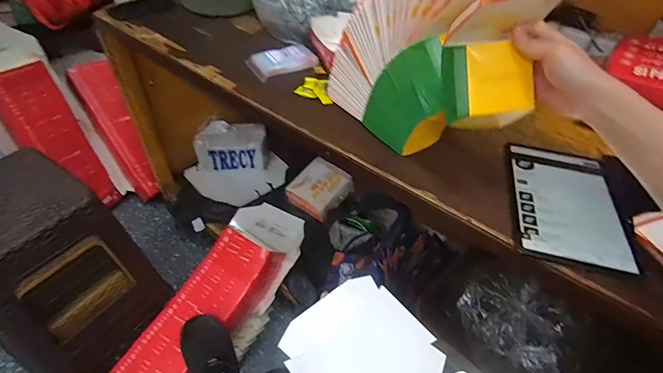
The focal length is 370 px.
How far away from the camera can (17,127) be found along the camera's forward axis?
127.5 cm

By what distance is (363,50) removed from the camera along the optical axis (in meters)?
0.62

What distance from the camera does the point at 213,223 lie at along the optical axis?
133.2 centimetres

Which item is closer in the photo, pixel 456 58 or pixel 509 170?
pixel 456 58

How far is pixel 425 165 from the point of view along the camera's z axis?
24.66 inches

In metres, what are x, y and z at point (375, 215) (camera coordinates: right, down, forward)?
(0.150, 0.099, 1.266)

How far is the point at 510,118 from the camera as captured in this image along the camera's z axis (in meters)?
0.50

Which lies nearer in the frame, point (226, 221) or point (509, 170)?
point (509, 170)

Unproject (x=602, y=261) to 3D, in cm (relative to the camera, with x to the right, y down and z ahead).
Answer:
(36.7, 10.2, 50.6)

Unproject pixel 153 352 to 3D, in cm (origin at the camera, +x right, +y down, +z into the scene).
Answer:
(-48.5, 45.3, 101.9)

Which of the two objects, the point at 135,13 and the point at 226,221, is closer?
the point at 135,13

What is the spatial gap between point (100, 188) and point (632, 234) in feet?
5.36

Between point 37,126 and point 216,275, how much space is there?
0.87 m

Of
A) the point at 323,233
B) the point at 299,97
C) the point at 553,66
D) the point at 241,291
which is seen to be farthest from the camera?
the point at 323,233

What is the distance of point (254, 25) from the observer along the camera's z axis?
983 mm

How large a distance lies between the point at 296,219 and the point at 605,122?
955mm

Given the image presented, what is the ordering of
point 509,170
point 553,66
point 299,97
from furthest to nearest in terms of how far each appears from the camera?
1. point 299,97
2. point 509,170
3. point 553,66

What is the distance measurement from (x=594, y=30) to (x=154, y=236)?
5.218ft

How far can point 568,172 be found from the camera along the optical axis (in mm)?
629

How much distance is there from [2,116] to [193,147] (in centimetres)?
60.1

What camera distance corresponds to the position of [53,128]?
135.2cm

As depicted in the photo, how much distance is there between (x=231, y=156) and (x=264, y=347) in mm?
709

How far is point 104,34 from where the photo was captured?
1.04 m
